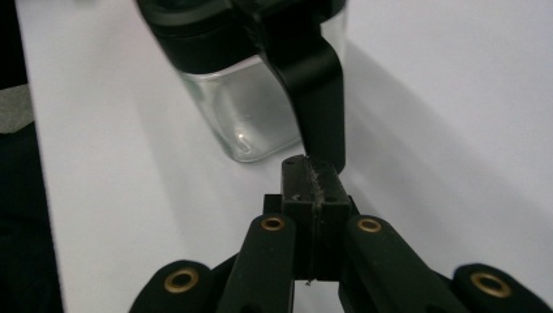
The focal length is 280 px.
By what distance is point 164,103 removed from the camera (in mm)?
190

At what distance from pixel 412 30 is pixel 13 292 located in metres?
0.360

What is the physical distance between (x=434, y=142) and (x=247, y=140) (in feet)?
0.327

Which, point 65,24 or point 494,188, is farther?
point 65,24

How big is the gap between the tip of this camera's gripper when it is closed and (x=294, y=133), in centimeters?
5.0

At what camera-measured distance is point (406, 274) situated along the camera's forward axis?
5.2 centimetres

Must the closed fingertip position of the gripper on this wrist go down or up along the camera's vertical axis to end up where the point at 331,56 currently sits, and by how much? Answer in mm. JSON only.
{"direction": "up", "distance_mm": 40}

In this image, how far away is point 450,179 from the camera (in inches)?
5.25

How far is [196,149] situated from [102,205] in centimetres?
6.0

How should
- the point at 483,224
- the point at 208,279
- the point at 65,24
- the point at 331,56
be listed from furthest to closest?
the point at 65,24, the point at 483,224, the point at 331,56, the point at 208,279

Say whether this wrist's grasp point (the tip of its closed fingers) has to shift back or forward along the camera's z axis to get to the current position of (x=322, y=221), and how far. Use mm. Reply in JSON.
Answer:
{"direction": "back", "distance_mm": 39}

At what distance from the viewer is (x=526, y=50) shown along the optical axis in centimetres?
16.5

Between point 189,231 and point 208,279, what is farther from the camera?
point 189,231

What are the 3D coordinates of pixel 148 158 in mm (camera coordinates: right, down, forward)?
(-76, 1, 169)

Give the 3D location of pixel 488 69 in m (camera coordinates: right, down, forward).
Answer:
(0.123, -0.050, 0.162)

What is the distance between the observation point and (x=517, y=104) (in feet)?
0.486

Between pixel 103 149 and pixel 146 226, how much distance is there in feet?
0.217

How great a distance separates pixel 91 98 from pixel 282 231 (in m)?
0.202

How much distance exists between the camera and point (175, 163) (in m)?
0.164

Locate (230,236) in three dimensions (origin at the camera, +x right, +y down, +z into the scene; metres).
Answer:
(-0.022, 0.039, 0.137)

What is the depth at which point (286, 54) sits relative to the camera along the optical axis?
9.4cm

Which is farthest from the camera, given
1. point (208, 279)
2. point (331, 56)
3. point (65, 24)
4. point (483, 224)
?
point (65, 24)

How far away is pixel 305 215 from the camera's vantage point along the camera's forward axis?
7.4 centimetres

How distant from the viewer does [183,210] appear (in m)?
0.148

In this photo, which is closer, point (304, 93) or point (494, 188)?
point (304, 93)

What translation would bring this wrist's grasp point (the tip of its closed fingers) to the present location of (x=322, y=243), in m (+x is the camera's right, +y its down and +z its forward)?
(0.003, 0.016, -0.038)

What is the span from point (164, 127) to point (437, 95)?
163 mm
